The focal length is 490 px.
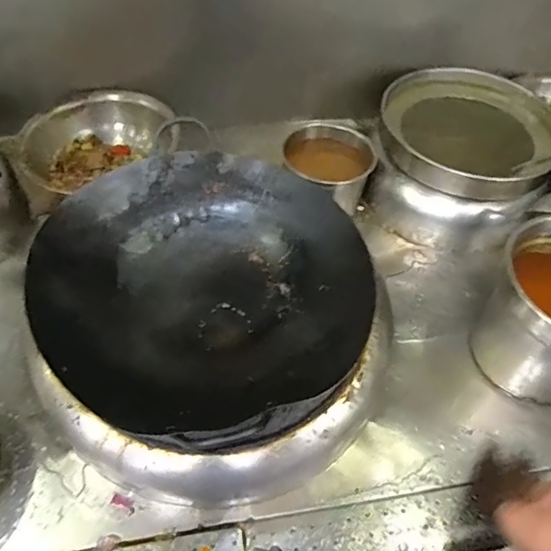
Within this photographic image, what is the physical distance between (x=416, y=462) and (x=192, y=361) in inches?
13.81

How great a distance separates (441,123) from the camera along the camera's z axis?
1033 millimetres

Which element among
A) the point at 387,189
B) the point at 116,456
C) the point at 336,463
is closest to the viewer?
the point at 116,456

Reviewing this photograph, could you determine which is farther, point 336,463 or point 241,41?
point 241,41

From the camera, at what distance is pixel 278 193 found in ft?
2.556

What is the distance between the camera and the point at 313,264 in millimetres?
742

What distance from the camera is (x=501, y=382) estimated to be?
2.581 feet

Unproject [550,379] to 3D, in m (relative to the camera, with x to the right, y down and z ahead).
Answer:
(0.407, 0.154, 0.711)

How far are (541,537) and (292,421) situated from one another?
1.004 feet

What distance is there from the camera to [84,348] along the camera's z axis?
2.119 feet

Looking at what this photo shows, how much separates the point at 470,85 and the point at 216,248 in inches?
24.65

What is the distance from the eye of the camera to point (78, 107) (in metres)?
1.022

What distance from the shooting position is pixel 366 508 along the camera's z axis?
645mm

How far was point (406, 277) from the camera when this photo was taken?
35.53 inches

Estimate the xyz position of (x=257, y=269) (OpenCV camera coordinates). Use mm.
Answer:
(-28, -10, 771)

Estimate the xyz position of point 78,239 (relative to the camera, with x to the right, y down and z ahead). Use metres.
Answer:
(-0.274, -0.050, 0.689)

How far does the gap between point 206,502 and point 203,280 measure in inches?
12.46

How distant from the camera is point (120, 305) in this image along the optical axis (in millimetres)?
694

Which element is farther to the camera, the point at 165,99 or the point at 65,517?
the point at 165,99

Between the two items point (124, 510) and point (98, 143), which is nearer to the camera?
point (124, 510)

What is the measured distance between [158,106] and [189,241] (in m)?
0.378

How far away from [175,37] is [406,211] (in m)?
0.921

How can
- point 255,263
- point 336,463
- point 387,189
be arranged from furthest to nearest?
point 387,189
point 255,263
point 336,463
